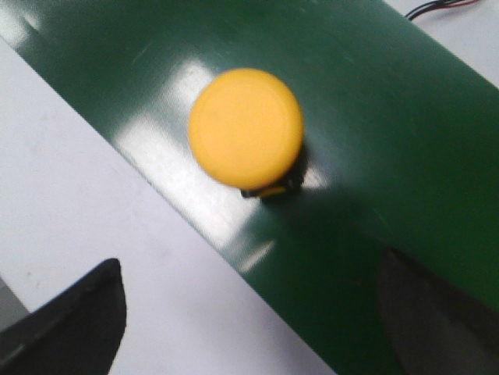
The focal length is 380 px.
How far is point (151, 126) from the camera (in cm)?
20.0
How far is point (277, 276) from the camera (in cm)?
18.8
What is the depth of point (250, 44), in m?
0.20
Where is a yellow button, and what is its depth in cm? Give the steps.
Pixel: (245, 120)
Edges: (205, 88), (287, 170)
Size in the image = √((287 - 205)² + (170 - 88)²) = 116 px
Physical size ≈ 2.9 cm
Depth = focal length × physical size / size in the image = 380 × 2.9 / 116 = 9.5 cm
